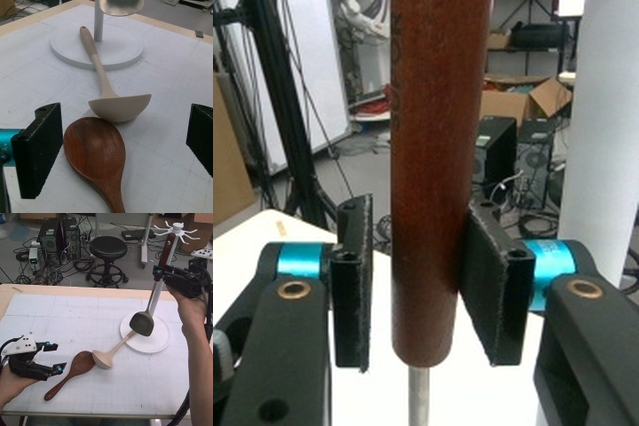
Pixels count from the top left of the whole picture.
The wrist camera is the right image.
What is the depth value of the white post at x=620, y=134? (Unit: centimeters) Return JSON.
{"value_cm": 10.2}
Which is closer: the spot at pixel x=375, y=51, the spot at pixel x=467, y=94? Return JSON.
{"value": "spot at pixel x=467, y=94"}
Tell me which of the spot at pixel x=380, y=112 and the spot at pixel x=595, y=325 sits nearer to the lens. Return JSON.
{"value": "spot at pixel x=595, y=325"}
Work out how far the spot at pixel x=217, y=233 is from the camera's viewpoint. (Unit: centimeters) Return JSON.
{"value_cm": 192.4}
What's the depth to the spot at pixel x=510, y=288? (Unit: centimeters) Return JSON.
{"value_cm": 7.5}
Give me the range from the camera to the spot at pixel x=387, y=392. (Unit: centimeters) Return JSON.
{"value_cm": 42.6}
